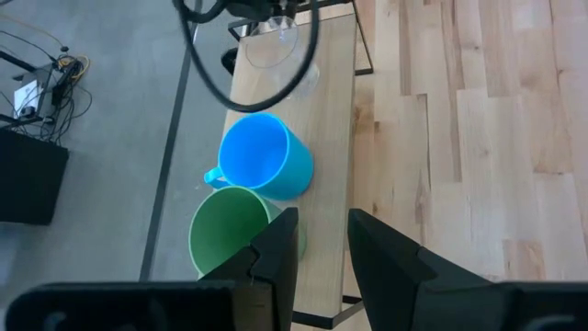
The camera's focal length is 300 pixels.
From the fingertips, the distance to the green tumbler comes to 9in.
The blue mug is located 12in from the end effector's fingertips.
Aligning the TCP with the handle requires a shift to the left.
